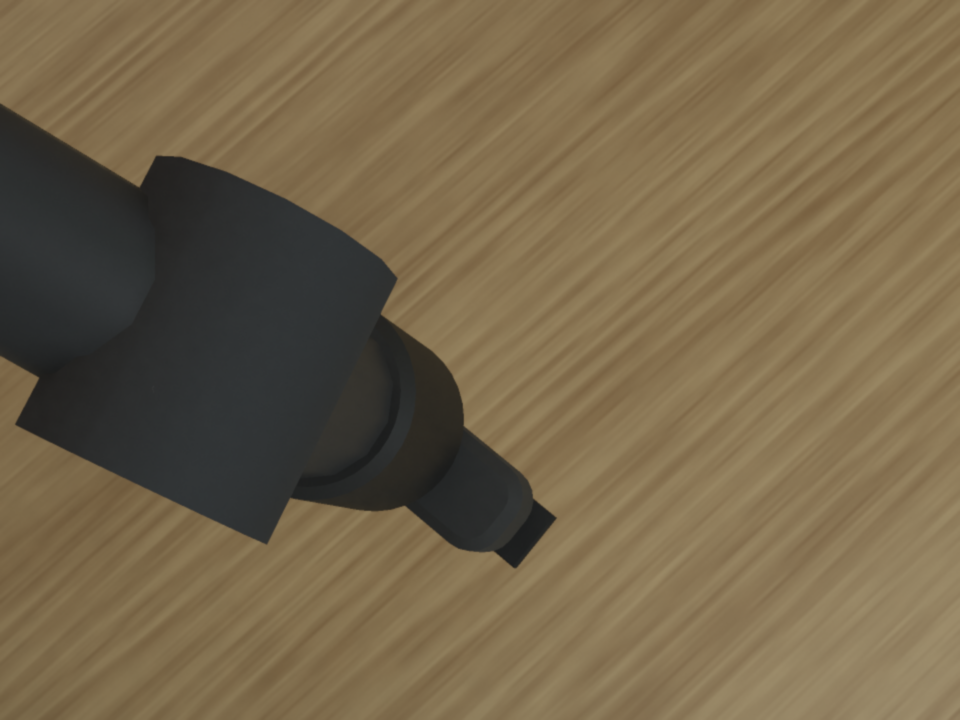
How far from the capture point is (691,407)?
2.217 feet

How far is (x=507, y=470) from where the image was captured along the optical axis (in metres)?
0.435

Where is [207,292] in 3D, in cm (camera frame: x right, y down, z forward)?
(-4.9, -1.2, 27.9)

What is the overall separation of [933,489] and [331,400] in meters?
0.436

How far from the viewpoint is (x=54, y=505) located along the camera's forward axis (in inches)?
26.33

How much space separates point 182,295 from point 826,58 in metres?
0.489

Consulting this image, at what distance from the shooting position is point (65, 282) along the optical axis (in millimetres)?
277

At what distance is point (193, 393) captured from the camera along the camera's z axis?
10.89 inches

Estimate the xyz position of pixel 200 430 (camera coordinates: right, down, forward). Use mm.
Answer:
(-50, 13, 277)

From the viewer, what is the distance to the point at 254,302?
0.280 meters

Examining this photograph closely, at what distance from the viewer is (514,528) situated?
447mm

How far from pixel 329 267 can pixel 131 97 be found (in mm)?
445

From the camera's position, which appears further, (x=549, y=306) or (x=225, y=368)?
(x=549, y=306)

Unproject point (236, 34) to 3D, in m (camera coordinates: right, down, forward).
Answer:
(-0.110, -0.147, 0.705)

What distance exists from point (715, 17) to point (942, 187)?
0.127m

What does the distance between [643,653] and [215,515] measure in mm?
407

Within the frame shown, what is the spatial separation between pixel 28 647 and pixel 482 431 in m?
0.213

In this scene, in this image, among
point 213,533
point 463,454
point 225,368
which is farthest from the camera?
point 213,533

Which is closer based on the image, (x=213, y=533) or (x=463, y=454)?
(x=463, y=454)

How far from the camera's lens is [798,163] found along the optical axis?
2.278 feet

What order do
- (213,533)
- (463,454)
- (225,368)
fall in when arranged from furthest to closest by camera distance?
(213,533) > (463,454) > (225,368)

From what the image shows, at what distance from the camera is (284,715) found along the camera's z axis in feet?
2.145
